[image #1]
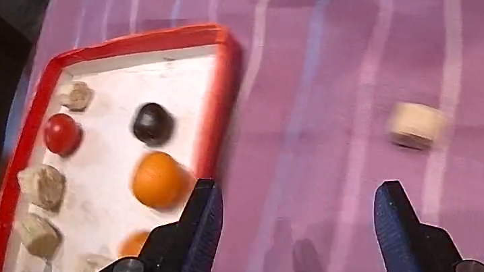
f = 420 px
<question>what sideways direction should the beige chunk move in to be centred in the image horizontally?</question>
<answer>left</answer>
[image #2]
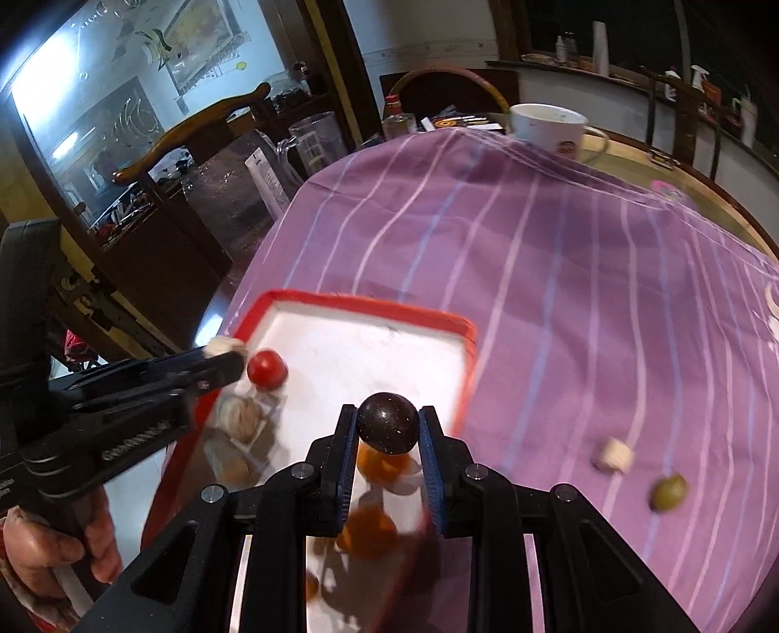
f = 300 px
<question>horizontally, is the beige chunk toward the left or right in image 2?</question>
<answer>right</answer>
